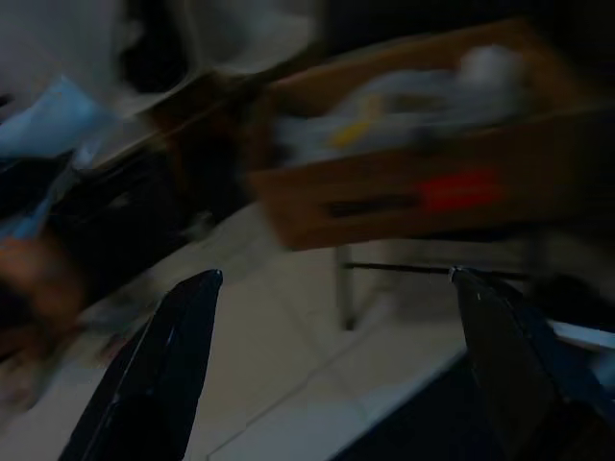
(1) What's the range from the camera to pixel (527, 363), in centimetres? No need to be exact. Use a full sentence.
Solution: From the lens, pixel (527, 363) is about 7 cm away.
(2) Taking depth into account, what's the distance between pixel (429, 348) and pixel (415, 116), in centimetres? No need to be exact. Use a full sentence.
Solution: The segment joining pixel (429, 348) and pixel (415, 116) has a length of 58 cm.
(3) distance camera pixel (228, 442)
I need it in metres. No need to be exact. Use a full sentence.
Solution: The estimated depth of pixel (228, 442) from the camera is 0.89 m.
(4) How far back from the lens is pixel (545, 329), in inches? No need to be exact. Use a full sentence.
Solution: The camera sees pixel (545, 329) at a depth of 3 in.
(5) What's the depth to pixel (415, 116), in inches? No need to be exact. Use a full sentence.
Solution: In this image, the depth of pixel (415, 116) is roughly 20 in.
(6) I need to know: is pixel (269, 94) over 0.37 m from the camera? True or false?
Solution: true
